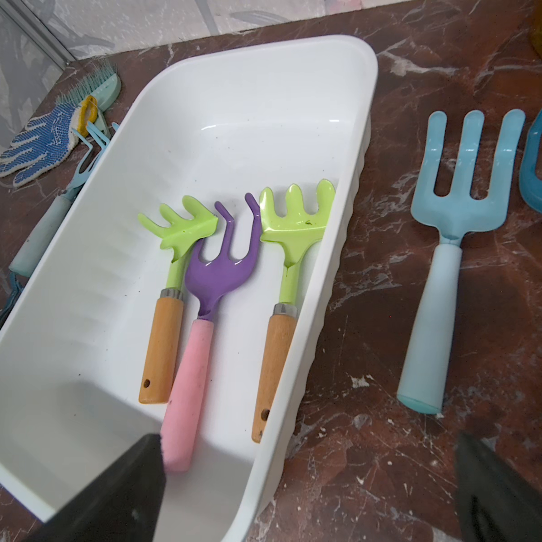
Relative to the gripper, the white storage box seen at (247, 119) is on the left.
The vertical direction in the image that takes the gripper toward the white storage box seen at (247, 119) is up.
